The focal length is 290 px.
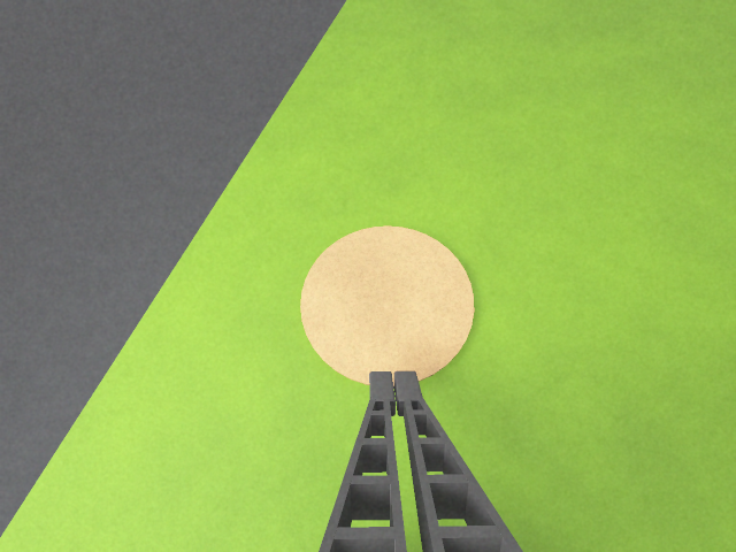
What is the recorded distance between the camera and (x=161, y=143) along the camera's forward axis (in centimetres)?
135.4

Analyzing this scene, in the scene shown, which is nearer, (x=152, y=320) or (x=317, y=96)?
(x=152, y=320)

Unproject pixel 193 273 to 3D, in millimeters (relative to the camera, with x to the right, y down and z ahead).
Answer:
(-114, -2, 192)

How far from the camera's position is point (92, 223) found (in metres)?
1.147

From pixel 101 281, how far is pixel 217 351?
3.918 ft

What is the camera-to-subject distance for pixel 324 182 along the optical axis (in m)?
0.223

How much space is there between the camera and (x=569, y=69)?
26.9 cm

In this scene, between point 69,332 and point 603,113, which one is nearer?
point 603,113

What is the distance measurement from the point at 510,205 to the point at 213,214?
0.691ft

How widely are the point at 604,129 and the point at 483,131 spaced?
0.092m

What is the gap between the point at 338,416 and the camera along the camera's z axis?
5.77 inches

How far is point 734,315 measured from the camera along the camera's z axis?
157 millimetres

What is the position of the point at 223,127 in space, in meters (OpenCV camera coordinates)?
(-0.677, -0.699, 1.380)

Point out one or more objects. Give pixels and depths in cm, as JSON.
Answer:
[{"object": "coaster", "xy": [386, 304], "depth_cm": 16.9}]

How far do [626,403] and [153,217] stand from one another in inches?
55.58

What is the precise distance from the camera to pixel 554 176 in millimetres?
210

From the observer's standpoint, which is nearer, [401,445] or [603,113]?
[401,445]

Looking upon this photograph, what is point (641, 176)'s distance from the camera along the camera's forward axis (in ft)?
0.673
